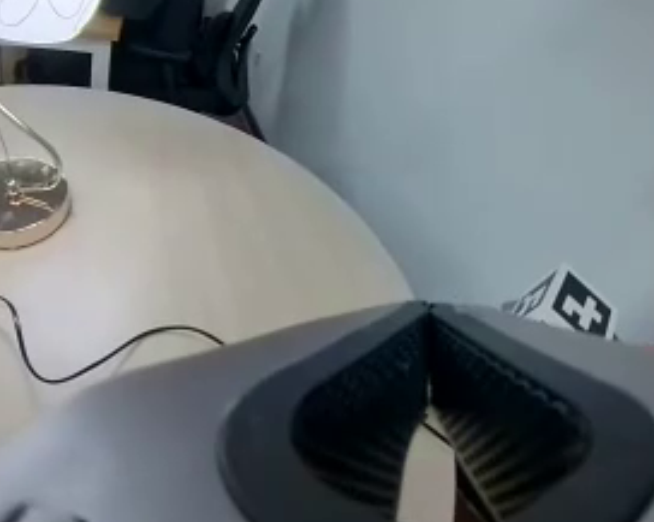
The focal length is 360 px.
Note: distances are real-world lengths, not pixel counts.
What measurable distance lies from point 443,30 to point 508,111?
0.972 ft

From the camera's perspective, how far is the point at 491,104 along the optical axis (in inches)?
26.31

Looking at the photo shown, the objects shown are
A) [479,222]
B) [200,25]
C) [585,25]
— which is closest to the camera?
[585,25]

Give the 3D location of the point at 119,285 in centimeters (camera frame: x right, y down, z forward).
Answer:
(-24.4, 3.9, 43.9)

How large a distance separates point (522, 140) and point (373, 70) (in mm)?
567

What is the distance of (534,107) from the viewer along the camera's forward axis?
0.583m

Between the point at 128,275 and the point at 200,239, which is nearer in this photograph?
the point at 128,275

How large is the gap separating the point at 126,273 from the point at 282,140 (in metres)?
1.310

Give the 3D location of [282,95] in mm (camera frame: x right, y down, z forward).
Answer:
(-234, -742, 1584)

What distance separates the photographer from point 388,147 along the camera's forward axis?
99.9 cm

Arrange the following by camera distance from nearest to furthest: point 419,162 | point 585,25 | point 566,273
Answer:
point 566,273
point 585,25
point 419,162

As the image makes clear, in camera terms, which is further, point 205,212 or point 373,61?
point 373,61

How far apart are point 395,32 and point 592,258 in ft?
2.609

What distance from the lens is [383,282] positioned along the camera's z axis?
555mm

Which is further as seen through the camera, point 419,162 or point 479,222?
point 419,162

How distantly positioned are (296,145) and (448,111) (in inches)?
33.73

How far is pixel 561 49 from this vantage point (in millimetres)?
498

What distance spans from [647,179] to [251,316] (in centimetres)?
62.6

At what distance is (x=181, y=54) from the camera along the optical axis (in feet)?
3.725

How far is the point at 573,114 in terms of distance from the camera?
1.703ft

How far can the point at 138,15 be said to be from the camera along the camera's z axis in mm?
947

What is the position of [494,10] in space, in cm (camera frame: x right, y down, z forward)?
(34.9, -52.9, 59.6)

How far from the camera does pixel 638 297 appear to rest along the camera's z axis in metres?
0.501
